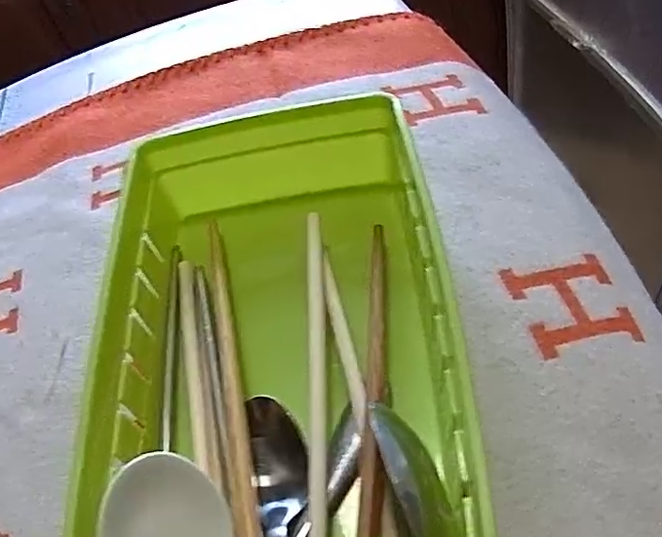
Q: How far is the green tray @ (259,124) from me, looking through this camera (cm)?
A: The depth is 25.9 cm.
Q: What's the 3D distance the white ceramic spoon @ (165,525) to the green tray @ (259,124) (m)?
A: Looks like 0.173 m.
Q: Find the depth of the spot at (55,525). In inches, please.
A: Roughly 7.5 in.
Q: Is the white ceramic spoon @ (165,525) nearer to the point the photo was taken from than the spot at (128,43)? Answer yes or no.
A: yes
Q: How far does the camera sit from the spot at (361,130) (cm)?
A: About 26.3 cm from the camera.
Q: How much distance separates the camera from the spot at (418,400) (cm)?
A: Around 20.4 cm.
